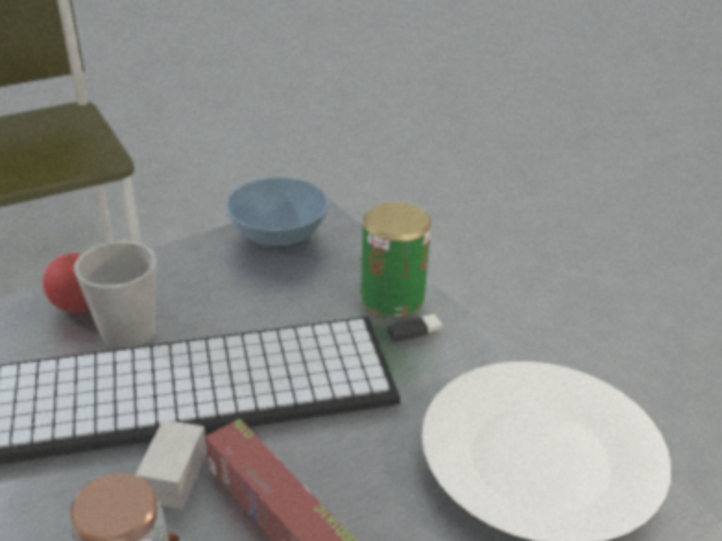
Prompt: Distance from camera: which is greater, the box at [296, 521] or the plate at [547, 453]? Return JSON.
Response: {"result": "plate"}

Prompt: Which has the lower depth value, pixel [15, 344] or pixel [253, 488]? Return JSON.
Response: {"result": "pixel [253, 488]"}

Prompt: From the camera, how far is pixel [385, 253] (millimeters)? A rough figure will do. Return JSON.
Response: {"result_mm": 897}

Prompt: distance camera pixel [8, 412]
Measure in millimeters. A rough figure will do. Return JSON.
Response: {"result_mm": 789}

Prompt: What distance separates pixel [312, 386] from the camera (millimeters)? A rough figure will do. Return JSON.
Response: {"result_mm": 832}

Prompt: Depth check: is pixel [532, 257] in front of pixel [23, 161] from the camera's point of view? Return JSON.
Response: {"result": false}

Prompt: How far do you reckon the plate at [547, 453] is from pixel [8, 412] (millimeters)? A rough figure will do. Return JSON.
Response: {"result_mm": 511}

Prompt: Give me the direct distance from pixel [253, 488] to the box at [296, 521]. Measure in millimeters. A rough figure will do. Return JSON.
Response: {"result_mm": 50}

